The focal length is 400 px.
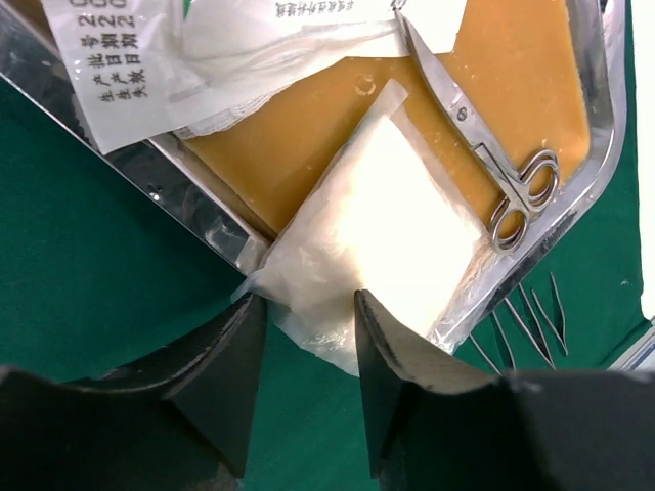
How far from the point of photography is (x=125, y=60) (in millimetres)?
86

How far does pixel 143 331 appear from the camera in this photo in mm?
142

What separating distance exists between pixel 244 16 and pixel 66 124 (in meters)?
0.05

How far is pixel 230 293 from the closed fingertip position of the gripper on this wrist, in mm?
31

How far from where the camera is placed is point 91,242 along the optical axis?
0.399 ft

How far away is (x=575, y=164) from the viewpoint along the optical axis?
0.21m

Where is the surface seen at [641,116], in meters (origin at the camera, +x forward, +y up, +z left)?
(0.229, 0.077, -0.182)

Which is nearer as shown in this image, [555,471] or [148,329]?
[555,471]

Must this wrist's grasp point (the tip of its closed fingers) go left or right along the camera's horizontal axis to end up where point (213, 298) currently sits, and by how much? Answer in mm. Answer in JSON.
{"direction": "left", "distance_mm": 37}

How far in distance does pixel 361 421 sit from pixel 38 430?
0.21 meters

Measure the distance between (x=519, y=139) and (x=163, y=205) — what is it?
159 millimetres

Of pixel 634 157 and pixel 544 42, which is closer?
pixel 544 42

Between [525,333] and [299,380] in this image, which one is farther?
[525,333]

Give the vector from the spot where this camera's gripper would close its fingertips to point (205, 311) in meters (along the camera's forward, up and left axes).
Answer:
(0.000, -0.006, 0.040)

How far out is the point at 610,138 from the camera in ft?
0.68

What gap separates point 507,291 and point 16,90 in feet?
0.71

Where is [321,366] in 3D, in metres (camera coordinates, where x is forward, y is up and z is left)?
(0.190, -0.055, 0.002)

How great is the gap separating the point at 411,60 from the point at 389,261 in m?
0.07

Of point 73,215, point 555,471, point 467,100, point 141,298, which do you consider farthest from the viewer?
point 467,100

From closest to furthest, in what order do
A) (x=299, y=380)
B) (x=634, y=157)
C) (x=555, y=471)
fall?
(x=555, y=471)
(x=299, y=380)
(x=634, y=157)

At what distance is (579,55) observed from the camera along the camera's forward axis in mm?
180

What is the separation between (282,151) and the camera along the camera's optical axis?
13.4 centimetres

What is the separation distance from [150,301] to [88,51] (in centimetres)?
8.2

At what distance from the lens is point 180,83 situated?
0.310 ft

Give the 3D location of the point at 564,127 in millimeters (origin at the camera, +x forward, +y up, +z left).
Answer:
(197, 61, -118)

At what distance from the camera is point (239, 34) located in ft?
0.32

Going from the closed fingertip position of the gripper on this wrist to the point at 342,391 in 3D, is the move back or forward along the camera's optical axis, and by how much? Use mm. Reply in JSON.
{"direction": "forward", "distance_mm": 55}
